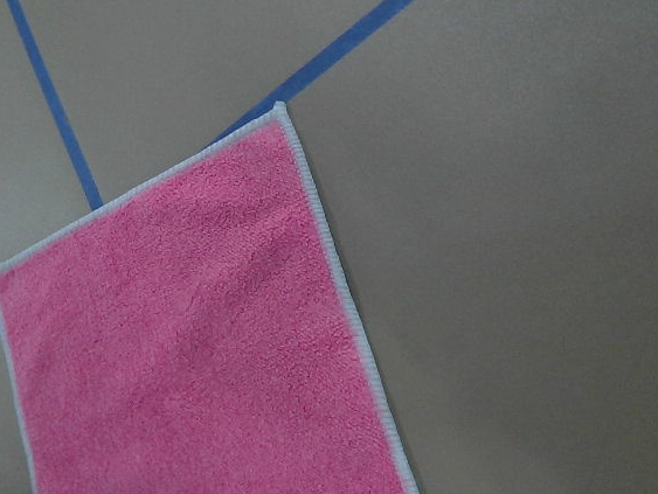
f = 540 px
Between the surface at (x=46, y=424) and the surface at (x=228, y=215), the one closer to the camera is the surface at (x=228, y=215).
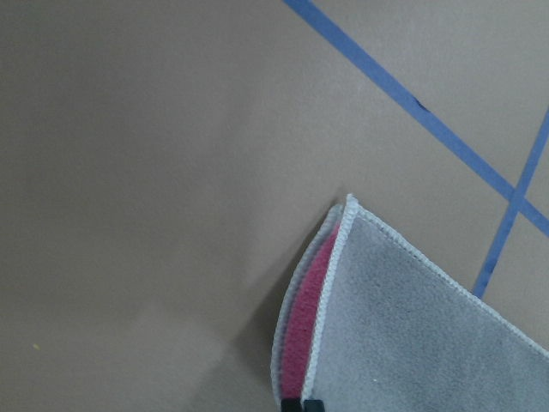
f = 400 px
Between the surface at (x=250, y=381) and the surface at (x=104, y=33), the one closer to the camera is the surface at (x=104, y=33).
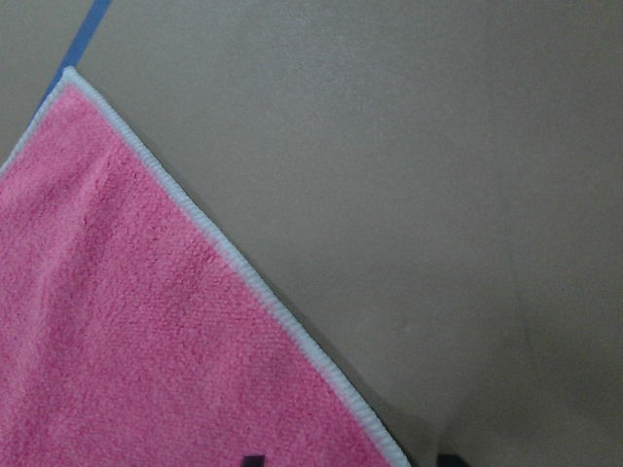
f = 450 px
Between the surface at (x=538, y=354) and the surface at (x=75, y=219), the one closer to the camera is the surface at (x=538, y=354).
